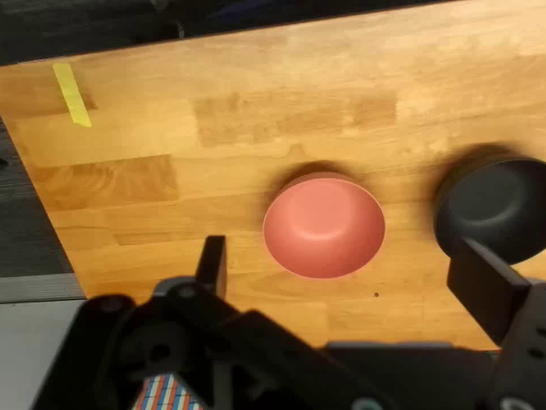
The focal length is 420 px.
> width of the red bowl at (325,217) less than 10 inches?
yes
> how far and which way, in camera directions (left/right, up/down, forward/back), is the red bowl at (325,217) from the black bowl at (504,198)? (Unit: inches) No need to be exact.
10 to the left, 1 down, 2 forward
